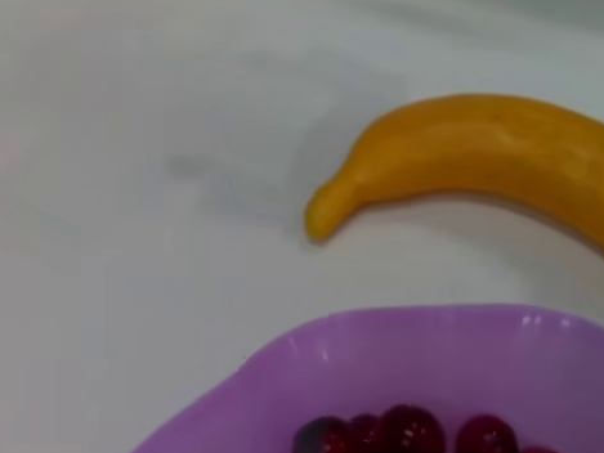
Operator: Tell me how far into the scene the banana @ (535, 166) sits, measured from the camera. Give it in centimeters. Leave out the unit.
Robot: 29.6
Operator: Tell me how far into the scene the surface at (341, 438) sits, measured from the camera. Give it in centimeters. Leave out the unit.
Robot: 23.0
Operator: Tell me how far into the scene the surface at (423, 286) sits, measured from the camera. Give it in centimeters. Leave out the unit.
Robot: 29.5
Operator: Tell me how far into the scene the surface at (529, 304) sits, measured from the camera. Give it in centimeters. Leave out the unit.
Robot: 28.8
Operator: Tell me how far into the scene the surface at (536, 395) sits, measured from the camera. Give it in centimeters. Leave out the unit.
Robot: 25.2
